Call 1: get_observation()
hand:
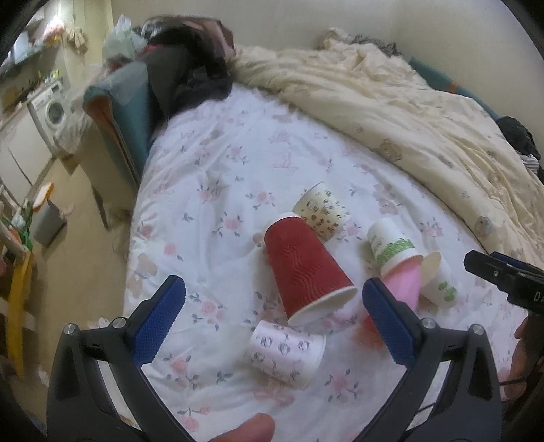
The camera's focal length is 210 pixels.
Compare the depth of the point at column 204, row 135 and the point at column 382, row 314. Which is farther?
The point at column 204, row 135

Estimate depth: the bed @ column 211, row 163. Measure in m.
~0.39 meters

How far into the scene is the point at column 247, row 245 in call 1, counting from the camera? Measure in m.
~0.30 meters

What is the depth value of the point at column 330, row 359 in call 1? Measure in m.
~0.21 meters

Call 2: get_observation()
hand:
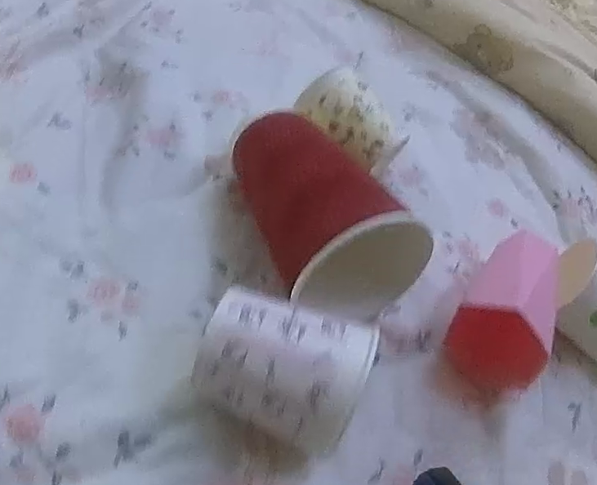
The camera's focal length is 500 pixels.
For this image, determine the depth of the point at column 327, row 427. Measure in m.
~0.20 meters

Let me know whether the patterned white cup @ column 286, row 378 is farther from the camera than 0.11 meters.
Yes

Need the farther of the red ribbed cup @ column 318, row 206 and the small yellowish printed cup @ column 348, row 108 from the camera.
The small yellowish printed cup

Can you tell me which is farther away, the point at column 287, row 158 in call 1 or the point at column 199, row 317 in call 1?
The point at column 287, row 158 in call 1

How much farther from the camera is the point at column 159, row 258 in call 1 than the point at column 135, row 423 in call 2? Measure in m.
0.03 meters

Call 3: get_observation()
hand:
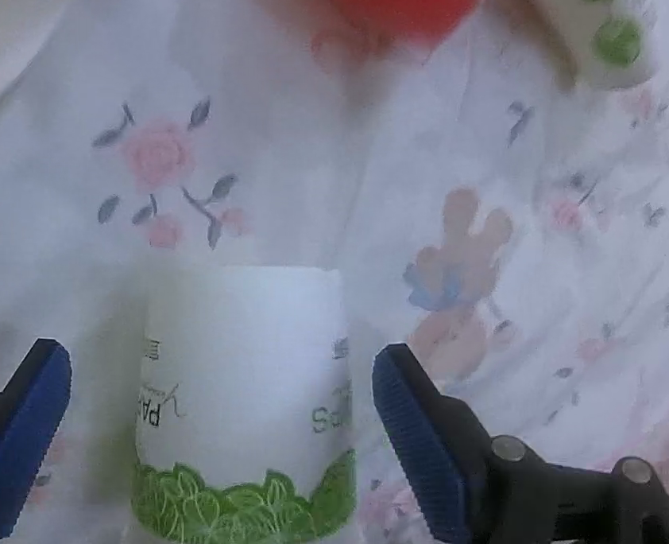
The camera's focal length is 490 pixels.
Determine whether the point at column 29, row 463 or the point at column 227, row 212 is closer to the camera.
The point at column 29, row 463

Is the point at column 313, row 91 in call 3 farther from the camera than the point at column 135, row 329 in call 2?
No

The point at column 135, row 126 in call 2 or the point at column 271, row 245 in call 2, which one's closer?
The point at column 271, row 245 in call 2

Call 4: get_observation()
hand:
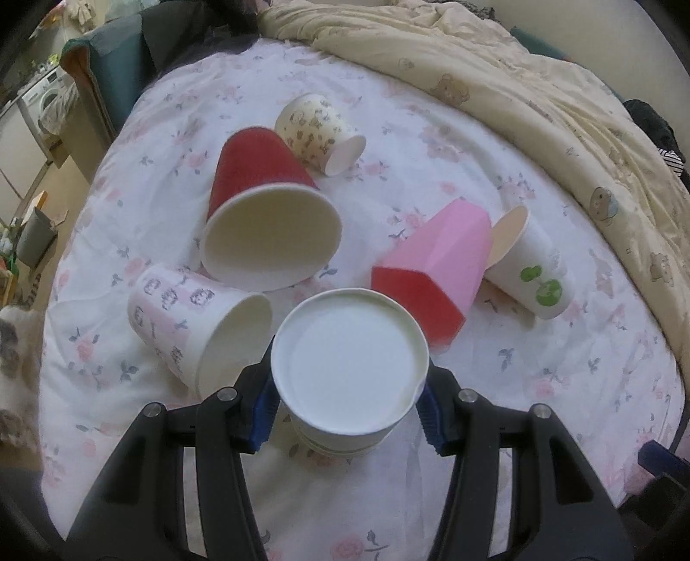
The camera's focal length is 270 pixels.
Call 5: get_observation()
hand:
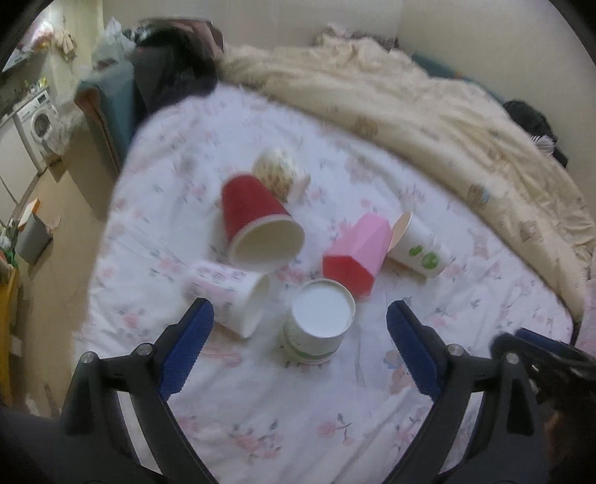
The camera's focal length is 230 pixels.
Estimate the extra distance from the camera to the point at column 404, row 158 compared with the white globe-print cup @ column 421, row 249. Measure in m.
~0.18 meters

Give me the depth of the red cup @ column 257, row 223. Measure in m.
~0.21 meters

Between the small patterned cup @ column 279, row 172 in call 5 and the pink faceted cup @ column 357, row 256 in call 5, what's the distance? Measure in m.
~0.17 meters

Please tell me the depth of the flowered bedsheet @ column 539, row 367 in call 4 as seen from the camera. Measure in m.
~0.17 meters

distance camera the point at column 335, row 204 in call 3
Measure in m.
~0.17 meters

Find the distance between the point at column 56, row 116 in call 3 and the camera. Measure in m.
~0.12 meters

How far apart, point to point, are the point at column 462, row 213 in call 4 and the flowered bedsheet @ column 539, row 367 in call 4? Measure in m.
~0.15 meters

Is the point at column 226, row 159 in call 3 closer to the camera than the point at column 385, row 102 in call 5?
Yes

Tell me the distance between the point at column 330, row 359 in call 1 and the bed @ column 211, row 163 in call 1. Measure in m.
~0.39 meters

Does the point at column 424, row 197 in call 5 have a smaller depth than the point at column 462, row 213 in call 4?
No

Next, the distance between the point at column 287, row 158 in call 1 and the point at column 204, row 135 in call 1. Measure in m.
~0.20 meters

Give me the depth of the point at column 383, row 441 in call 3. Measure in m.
~0.18 meters

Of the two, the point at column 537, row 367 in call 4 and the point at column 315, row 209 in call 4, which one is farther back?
The point at column 537, row 367 in call 4

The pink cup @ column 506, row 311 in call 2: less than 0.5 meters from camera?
Yes

